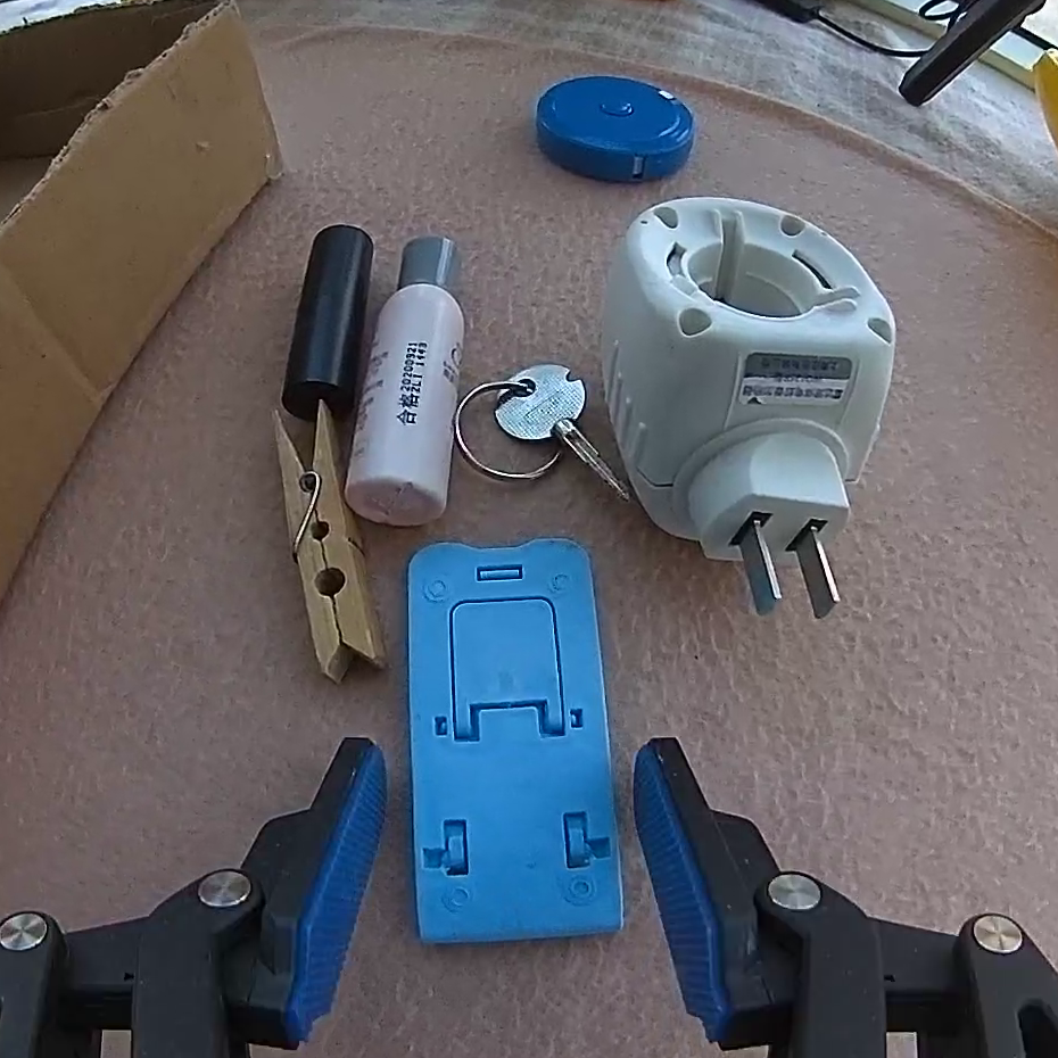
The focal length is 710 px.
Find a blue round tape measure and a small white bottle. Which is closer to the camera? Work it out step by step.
Blue round tape measure: pixel (595, 126), depth: about 17.7 cm
Small white bottle: pixel (399, 465), depth: about 12.9 cm
Depths: 12.9 < 17.7
Closer to the camera: small white bottle
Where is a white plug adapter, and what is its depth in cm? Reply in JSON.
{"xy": [746, 357], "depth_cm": 10.2}
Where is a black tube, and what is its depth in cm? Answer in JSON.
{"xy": [330, 316], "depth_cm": 14.8}
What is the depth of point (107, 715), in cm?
13.1
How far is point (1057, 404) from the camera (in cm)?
16.1
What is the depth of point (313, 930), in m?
0.073
